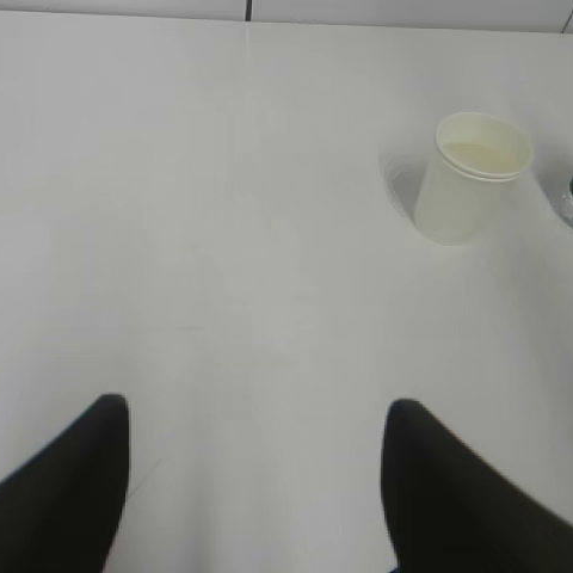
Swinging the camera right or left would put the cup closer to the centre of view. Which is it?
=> right
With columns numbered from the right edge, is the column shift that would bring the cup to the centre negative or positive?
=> positive
